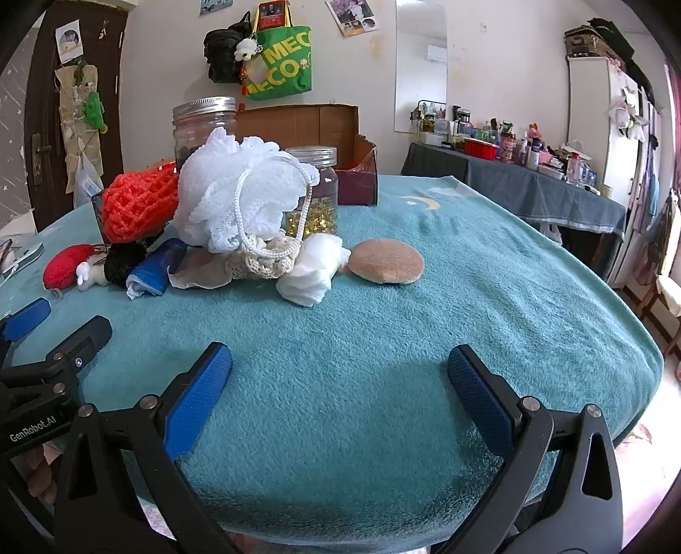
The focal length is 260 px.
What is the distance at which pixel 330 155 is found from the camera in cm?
18.2

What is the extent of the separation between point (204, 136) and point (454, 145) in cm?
124.4

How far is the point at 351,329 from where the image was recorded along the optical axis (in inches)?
5.05

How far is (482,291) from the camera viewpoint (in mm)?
155

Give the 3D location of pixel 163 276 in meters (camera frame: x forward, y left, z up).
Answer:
(0.153, 0.121, -0.003)

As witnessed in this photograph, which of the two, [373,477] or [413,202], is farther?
[413,202]

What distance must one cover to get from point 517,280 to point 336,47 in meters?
1.446

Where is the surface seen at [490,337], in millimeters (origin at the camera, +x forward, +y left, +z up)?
(119, -80, -34)

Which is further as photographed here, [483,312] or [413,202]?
[413,202]

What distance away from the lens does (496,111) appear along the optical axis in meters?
1.140

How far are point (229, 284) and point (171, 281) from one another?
43mm

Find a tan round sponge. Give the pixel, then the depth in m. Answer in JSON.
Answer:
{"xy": [385, 261], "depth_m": 0.168}

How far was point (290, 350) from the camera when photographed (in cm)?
11.5

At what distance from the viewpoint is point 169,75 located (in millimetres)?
981

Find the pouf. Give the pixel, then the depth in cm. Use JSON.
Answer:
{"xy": [238, 192], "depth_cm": 12.0}

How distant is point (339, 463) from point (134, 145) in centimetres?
194.8

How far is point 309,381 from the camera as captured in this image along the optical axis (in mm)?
101

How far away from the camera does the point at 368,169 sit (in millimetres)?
278

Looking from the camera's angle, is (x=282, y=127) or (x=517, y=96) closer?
(x=282, y=127)

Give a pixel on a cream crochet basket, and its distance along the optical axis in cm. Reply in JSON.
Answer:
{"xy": [266, 260], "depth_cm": 13.5}

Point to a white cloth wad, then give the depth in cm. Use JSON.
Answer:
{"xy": [315, 269], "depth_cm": 14.2}
